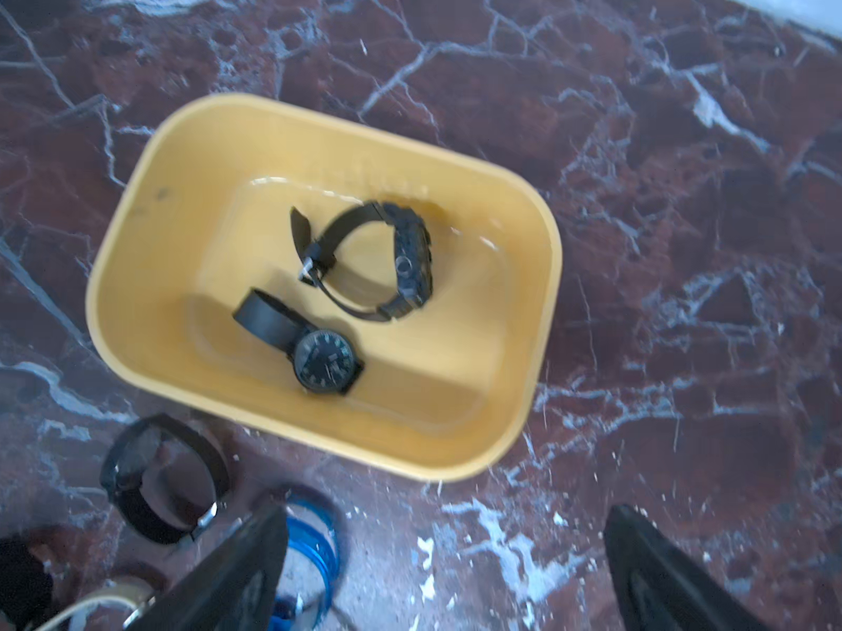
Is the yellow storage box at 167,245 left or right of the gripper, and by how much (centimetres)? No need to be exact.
Looks like 18 cm to the left.

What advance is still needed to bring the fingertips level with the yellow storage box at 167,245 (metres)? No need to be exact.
0.16 m.

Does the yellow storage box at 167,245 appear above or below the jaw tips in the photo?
In the photo, the yellow storage box at 167,245 is above the jaw tips.

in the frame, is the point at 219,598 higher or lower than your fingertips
In the frame, the point at 219,598 appears lower than the fingertips.

